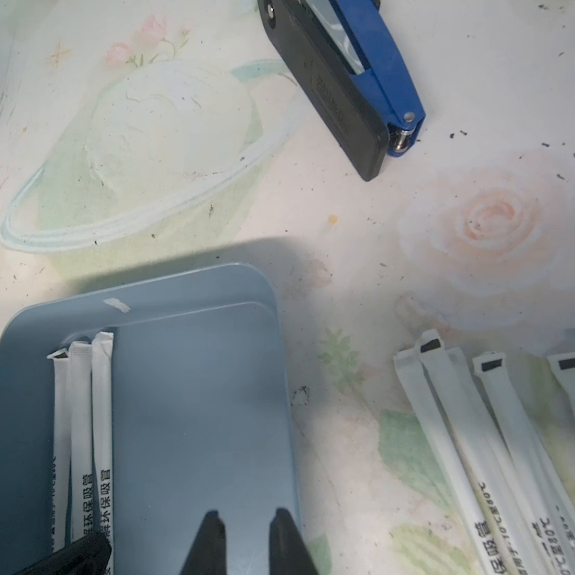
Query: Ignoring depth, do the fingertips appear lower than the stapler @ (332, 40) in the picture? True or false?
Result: True
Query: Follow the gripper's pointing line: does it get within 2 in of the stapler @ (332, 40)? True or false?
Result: False
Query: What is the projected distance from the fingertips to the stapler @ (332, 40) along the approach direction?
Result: 21.3 cm
